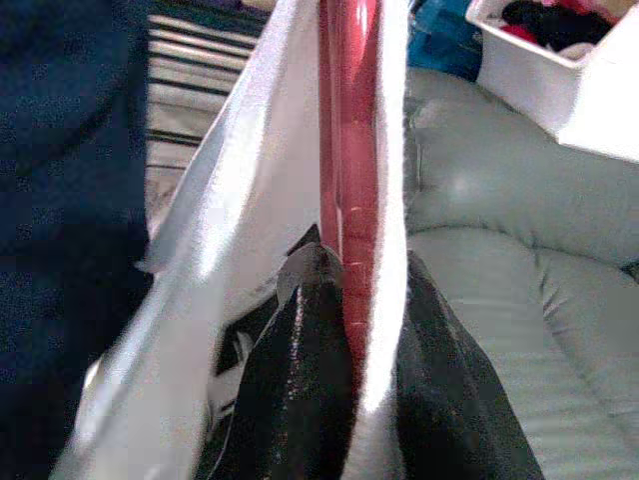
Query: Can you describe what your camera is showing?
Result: My black gripper fingers are near a glossy red object and some loose white sheet-like material, with a grey padded sofa, a white container of cloth and striped fabric behind.
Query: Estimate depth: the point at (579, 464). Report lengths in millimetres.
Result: 428 mm
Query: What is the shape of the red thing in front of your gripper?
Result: It is long, straight and narrow, like a strip.
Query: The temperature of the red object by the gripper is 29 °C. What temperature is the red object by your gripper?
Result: 29 °C
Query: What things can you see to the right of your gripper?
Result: A grey sofa and a white container holding cloth
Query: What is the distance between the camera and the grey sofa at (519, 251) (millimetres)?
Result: 634 mm
